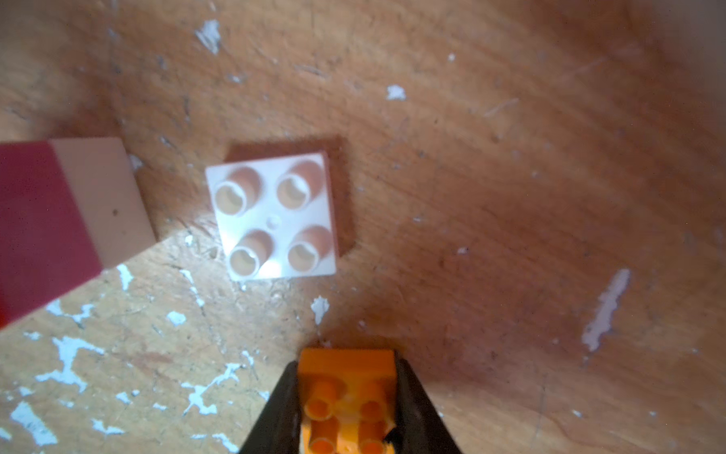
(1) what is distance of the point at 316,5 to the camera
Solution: 65 mm
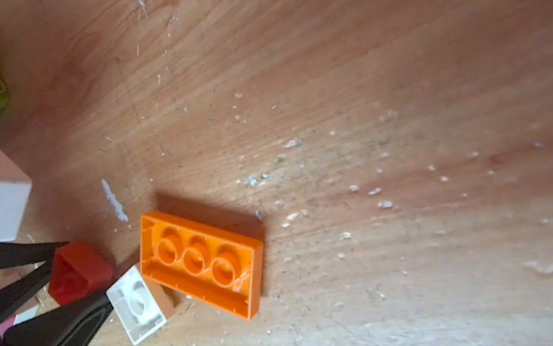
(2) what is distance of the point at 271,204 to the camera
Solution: 185 mm
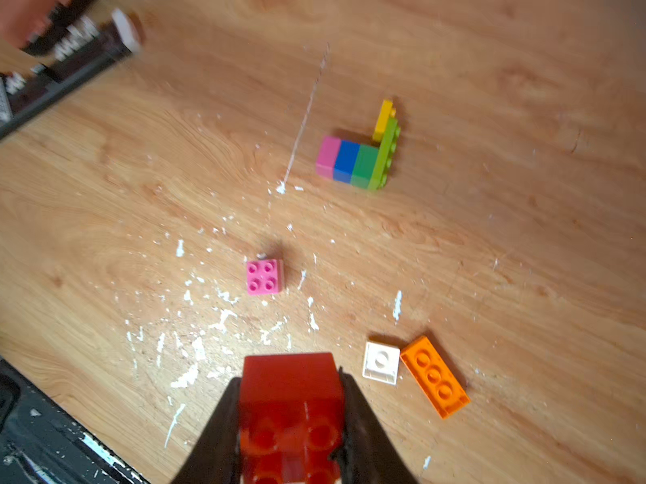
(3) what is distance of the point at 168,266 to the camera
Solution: 309 mm
